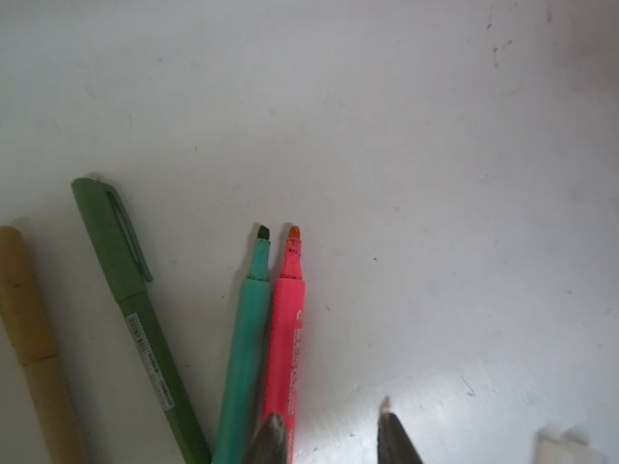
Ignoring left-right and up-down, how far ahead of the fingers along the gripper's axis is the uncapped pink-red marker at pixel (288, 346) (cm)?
4.6 centimetres
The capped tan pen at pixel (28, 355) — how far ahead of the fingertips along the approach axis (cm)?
3.4 centimetres
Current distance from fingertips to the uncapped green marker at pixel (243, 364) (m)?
0.060 metres
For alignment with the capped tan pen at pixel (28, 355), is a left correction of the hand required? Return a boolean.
True
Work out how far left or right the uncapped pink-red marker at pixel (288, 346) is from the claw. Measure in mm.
21 millimetres to the left
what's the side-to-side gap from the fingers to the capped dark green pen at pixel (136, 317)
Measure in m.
0.088 metres to the left
